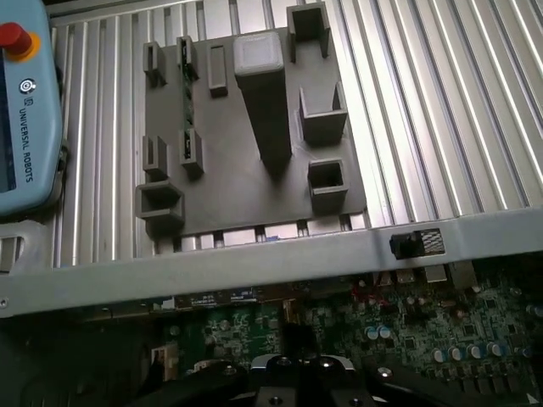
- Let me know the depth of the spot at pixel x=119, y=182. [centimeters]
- 34.0 centimeters
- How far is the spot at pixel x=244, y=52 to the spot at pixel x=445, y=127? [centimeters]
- 22.9 centimeters
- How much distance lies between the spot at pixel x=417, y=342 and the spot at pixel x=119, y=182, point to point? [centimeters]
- 30.8 centimeters
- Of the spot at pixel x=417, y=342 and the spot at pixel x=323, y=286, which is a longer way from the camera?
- the spot at pixel x=417, y=342
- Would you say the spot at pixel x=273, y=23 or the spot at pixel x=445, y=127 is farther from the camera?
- the spot at pixel x=273, y=23
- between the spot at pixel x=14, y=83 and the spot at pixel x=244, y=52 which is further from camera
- the spot at pixel x=14, y=83
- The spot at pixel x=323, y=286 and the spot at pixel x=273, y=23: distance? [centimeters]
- 32.8 centimeters
